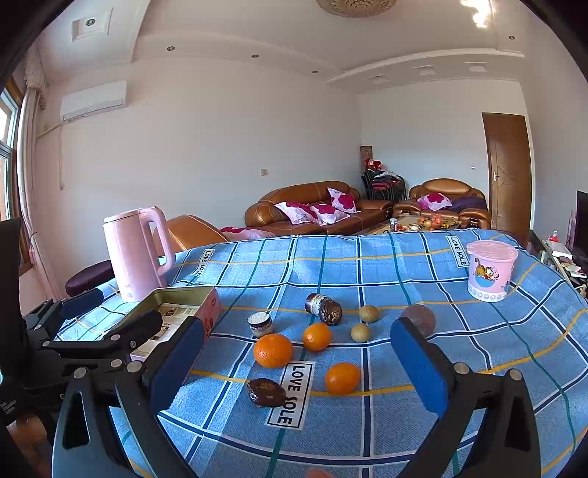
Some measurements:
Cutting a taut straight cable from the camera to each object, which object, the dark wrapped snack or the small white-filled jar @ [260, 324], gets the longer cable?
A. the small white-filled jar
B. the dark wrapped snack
A
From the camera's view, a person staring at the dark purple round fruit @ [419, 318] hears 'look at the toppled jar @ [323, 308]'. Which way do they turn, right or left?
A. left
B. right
A
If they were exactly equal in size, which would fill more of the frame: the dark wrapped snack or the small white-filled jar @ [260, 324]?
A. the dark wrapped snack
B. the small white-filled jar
A
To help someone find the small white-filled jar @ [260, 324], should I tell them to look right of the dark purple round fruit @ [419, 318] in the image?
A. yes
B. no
B
